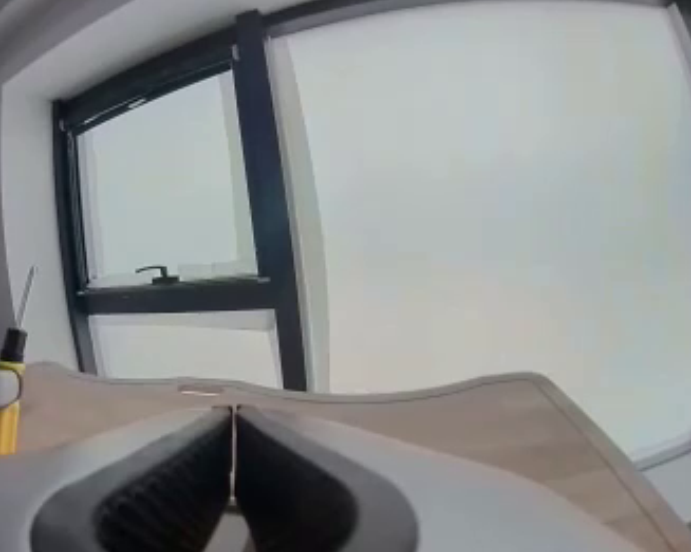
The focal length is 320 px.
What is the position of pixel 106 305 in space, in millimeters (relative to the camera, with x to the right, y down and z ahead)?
(-919, 137, 1014)

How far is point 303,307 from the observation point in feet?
3.111

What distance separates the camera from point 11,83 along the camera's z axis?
0.621 meters

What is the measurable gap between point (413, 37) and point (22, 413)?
4.846 feet

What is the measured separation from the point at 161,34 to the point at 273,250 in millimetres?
831

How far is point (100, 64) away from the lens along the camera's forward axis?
779 millimetres

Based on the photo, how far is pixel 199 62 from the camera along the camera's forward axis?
86.0cm

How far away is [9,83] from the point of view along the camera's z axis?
0.616 metres

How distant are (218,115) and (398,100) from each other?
1.921ft

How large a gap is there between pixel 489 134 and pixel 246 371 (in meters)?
1.075

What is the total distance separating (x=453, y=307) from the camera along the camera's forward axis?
1.004 metres

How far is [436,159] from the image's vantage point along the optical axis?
3.105 feet

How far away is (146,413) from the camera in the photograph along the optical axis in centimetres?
51.6

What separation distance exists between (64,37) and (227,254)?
0.940m

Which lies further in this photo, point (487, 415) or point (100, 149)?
point (100, 149)

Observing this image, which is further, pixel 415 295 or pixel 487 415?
pixel 415 295

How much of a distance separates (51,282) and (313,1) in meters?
1.412

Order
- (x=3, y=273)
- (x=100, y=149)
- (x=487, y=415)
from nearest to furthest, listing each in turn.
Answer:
(x=487, y=415) < (x=3, y=273) < (x=100, y=149)

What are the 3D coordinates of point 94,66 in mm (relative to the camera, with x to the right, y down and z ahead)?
(-864, -785, 773)

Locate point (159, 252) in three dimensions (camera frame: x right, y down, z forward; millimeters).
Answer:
(-669, -80, 1023)

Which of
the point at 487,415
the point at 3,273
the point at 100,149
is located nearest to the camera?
the point at 487,415

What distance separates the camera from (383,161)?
95.5 centimetres
